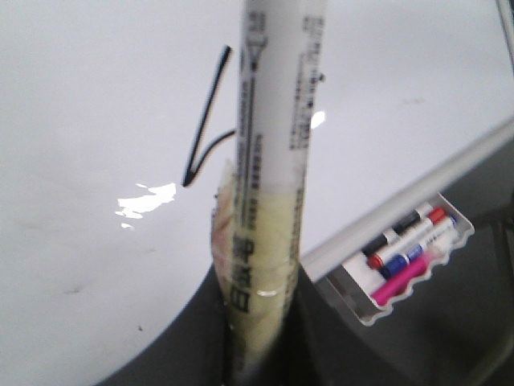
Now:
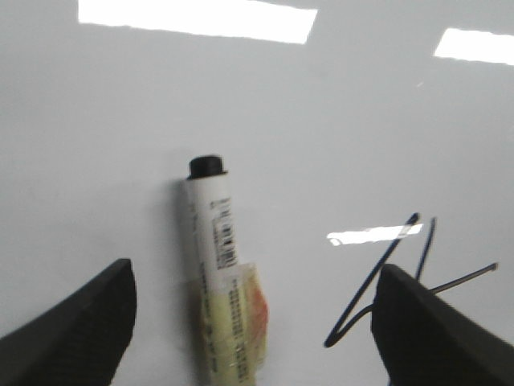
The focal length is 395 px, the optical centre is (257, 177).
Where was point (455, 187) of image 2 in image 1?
hidden
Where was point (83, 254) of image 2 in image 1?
out of view
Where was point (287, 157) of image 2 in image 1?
[72, 23]
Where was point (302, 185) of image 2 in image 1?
[101, 48]
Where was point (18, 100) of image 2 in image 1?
out of view
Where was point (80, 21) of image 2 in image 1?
out of view
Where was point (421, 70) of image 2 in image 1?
out of view
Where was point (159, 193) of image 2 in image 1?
out of view
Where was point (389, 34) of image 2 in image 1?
out of view
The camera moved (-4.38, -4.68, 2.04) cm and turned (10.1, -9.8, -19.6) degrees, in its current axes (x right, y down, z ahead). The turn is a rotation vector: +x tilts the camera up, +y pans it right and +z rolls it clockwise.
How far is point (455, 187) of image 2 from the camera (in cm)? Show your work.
In image 1: hidden, so can't triangulate
Estimated depth ~ 23.0 cm
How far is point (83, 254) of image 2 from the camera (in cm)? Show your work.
In image 1: out of view, so can't triangulate
Estimated depth ~ 15.3 cm
